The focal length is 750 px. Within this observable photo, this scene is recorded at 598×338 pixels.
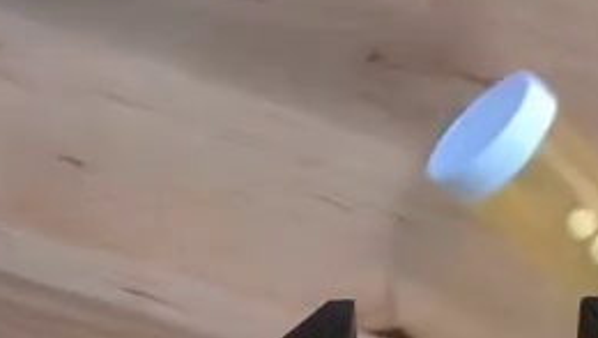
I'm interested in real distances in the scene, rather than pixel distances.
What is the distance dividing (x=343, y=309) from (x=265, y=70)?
0.065 meters

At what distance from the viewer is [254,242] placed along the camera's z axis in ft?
0.551

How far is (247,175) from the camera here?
163mm

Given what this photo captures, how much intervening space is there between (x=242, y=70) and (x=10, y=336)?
88 millimetres

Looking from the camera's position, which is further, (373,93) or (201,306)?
(201,306)

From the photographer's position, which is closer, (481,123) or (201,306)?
(481,123)

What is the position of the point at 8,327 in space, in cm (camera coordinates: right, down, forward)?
(-6.8, 3.8, 18.5)

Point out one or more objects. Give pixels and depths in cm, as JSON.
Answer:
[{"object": "yellow medicine bottle", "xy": [569, 214], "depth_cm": 15.2}]

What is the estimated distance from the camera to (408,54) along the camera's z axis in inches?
5.85

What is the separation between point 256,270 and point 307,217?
0.018 m

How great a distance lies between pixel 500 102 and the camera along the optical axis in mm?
143

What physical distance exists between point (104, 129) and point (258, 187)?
0.112 feet

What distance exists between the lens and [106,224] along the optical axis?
0.563ft

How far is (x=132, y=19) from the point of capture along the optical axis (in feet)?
0.509

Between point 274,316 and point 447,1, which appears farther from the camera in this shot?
point 274,316

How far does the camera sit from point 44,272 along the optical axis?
178 millimetres

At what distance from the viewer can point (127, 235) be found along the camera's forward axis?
0.564ft

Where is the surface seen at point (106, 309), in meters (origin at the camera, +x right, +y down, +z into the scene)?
(-0.044, 0.033, 0.180)
